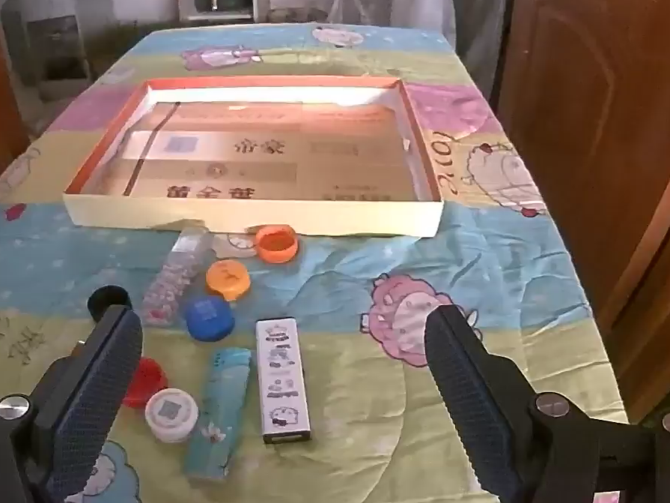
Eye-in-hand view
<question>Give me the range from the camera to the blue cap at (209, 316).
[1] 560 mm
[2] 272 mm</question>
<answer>2</answer>
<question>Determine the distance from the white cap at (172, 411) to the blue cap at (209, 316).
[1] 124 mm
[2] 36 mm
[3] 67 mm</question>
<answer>3</answer>
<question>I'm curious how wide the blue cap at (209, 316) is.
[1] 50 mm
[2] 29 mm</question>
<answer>2</answer>
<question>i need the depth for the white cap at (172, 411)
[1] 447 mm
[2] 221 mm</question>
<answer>2</answer>
